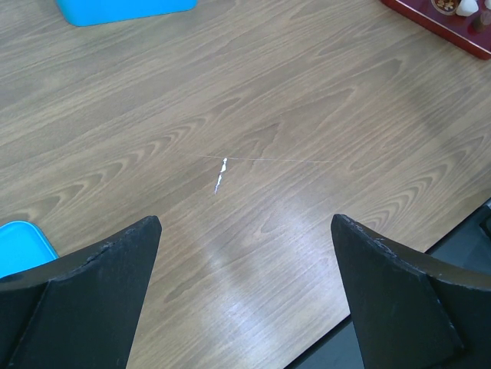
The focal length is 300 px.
Input: Would the NumPy slice img[:, img.shape[1] // 2:] include the blue lid seen at (26, 249)?
A. yes B. no
Output: B.
Input: Suppose the arm on whichever side of the frame is closer handles the blue lid seen at (26, 249). Is that the left-side arm?
A. yes B. no
Output: A.
